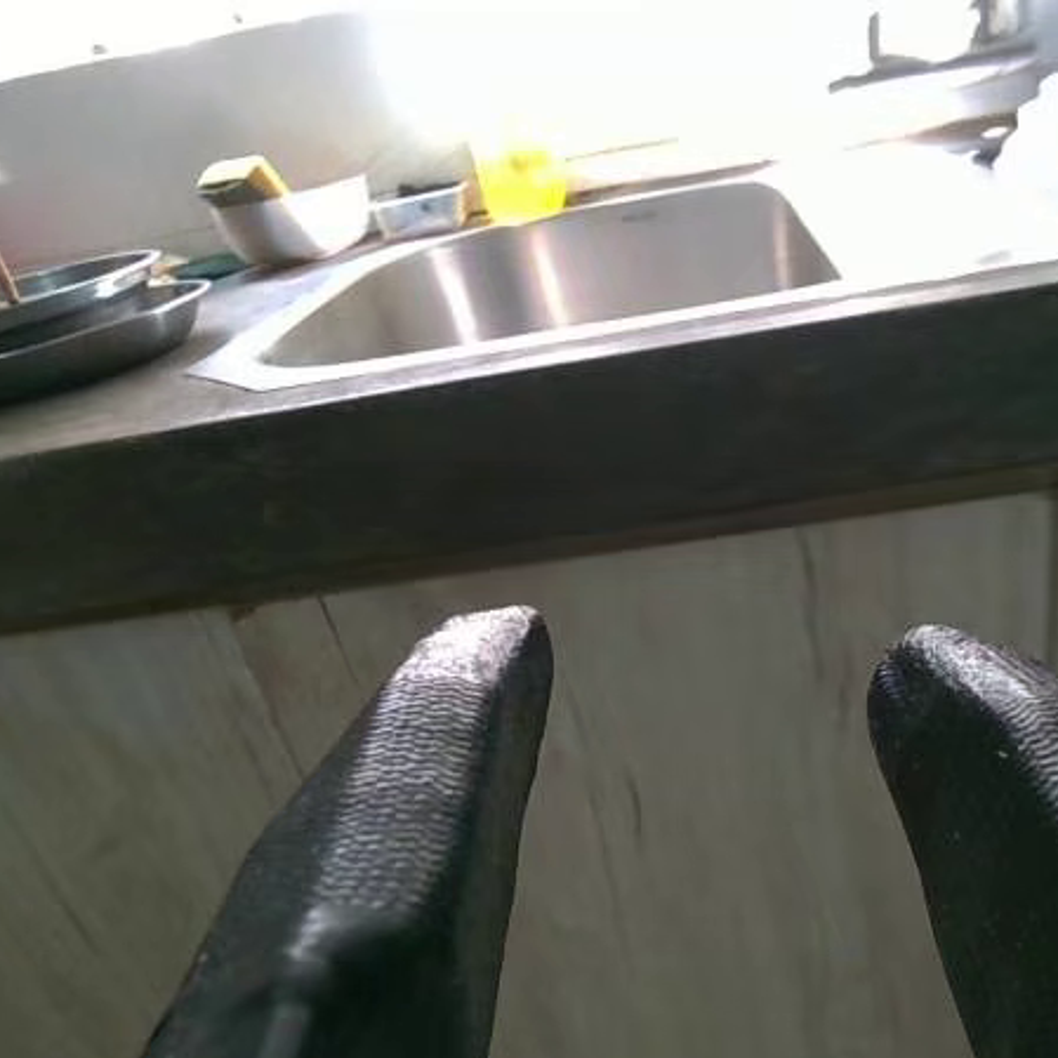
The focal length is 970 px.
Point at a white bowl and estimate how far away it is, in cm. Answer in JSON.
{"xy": [291, 220], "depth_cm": 78.2}
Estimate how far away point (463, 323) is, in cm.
79.9
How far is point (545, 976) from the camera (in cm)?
57.3
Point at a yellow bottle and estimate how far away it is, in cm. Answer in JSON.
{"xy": [517, 177], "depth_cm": 80.8}
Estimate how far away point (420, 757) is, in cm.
6.7
